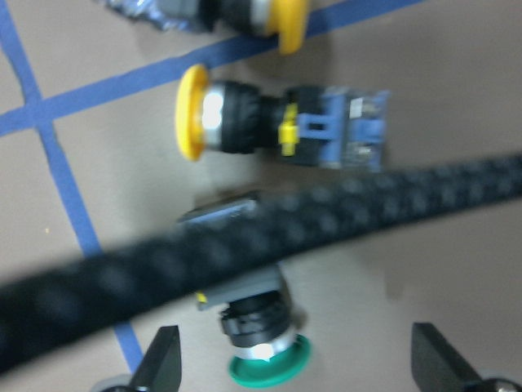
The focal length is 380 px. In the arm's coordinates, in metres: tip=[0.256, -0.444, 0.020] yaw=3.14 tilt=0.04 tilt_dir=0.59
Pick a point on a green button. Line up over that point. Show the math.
Green button: pixel (266, 359)
Spot straight below the gripper: (291, 324)
Offset right in the image ≈ -0.012 m
Offset up in the image ≈ -0.016 m
Image right, in the arm's axes = (cos(yaw), sin(yaw)) = (cos(3.14), sin(3.14)) = (-1.000, 0.002)
Image up, in the arm's axes = (-sin(yaw), cos(yaw)) = (-0.002, -1.000)
Move = offset right × image right + offset up × image up = -0.012 × (-1.000, 0.002) + (-0.016) × (-0.002, -1.000) = (0.012, 0.016) m
Goal = tip + move = (0.256, -0.444) + (0.012, 0.016) = (0.268, -0.428) m
Distance to move = √(0.012² + 0.016²) = 0.02000 m
Lined up already (within 0.02 m)? 0.02000 ≥ 0.02, so no
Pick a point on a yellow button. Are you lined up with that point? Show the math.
Yellow button: pixel (196, 115)
Spot straight below the gripper: (291, 324)
Offset right in the image ≈ -0.036 m
Offset up in the image ≈ 0.091 m
Image right, in the arm's axes = (cos(yaw), sin(yaw)) = (cos(3.14), sin(3.14)) = (-1.000, 0.002)
Image up, in the arm's axes = (-sin(yaw), cos(yaw)) = (-0.002, -1.000)
Move = offset right × image right + offset up × image up = -0.036 × (-1.000, 0.002) + 0.091 × (-0.002, -1.000) = (0.036, -0.091) m
Goal = tip + move = (0.256, -0.444) + (0.036, -0.091) = (0.292, -0.535) m
Distance to move = √(0.036² + (-0.091)²) = 0.098 m
Lined up (within 0.02 m)? 0.098 ≥ 0.02, so no
